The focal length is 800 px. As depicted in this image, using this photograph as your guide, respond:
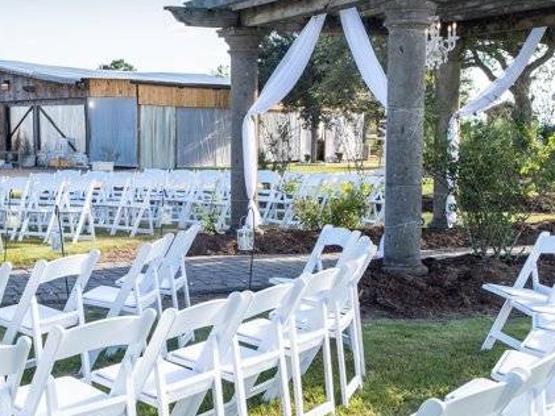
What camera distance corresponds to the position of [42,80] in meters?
27.0

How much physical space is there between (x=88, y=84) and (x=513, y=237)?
65.2 ft

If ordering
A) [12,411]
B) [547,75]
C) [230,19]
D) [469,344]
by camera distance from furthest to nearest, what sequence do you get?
[547,75]
[230,19]
[469,344]
[12,411]

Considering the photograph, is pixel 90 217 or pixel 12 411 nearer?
pixel 12 411

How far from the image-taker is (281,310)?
407 cm

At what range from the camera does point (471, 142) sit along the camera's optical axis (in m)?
8.78

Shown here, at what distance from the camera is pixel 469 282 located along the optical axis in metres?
8.21

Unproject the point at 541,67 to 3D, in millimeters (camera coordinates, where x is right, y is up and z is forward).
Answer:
(7026, 3781, 22758)

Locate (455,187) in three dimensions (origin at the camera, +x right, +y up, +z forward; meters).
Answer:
(1.88, 0.22, 8.88)

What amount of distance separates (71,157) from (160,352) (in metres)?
25.2

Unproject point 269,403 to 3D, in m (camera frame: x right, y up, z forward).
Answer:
(-0.05, -1.15, 4.70)

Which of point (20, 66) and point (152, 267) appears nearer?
point (152, 267)

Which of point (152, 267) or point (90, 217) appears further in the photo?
point (90, 217)

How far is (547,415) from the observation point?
3.38 metres

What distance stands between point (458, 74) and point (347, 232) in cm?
708

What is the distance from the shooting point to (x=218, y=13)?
1088 centimetres

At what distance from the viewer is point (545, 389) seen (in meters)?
3.20

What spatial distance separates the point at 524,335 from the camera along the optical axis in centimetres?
669

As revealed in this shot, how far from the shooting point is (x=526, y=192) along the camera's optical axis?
878 cm

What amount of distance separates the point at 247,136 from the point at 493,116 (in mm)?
3097

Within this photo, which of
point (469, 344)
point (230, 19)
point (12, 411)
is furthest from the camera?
point (230, 19)

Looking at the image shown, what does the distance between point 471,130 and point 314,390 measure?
4.81 m

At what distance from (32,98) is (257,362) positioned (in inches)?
1016
